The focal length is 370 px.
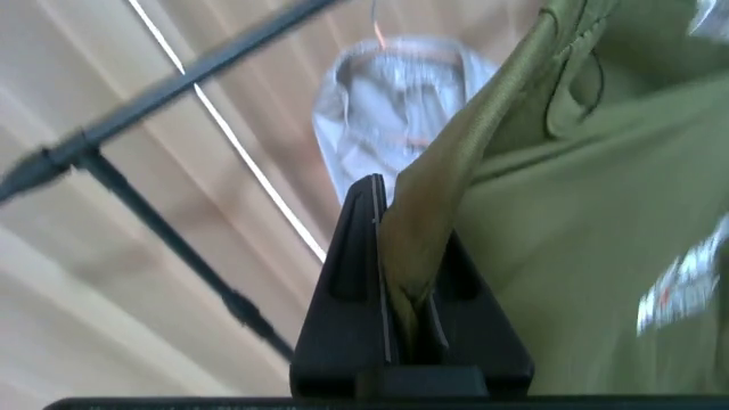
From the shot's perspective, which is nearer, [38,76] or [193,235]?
[38,76]

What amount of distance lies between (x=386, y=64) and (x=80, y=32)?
41.9 cm

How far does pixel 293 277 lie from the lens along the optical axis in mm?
806

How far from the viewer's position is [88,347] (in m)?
0.71

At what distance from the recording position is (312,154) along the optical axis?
69.5cm

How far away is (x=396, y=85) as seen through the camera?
0.37 meters

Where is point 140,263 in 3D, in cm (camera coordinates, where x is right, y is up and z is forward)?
(-39.3, -10.6, 65.6)

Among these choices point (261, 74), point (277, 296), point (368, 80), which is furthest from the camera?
point (277, 296)

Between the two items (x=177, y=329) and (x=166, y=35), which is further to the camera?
(x=177, y=329)

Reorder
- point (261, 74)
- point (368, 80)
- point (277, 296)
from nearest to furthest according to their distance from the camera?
point (368, 80) → point (261, 74) → point (277, 296)

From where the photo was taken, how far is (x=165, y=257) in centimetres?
67.0

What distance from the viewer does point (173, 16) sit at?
51.3 centimetres

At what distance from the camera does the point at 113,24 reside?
486 millimetres

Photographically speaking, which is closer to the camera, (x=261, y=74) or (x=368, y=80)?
(x=368, y=80)

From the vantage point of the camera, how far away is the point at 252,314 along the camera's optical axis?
52.2cm

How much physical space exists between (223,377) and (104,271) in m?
0.40

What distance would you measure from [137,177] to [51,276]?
0.23 metres

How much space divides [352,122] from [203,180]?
1.097 ft

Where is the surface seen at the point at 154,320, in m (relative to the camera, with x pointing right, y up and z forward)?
(-0.413, -0.233, 0.734)

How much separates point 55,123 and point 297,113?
13.79 inches

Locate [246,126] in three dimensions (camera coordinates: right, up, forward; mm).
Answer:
(-188, 129, 611)

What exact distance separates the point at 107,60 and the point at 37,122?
0.13m

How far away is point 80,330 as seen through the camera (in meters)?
0.69
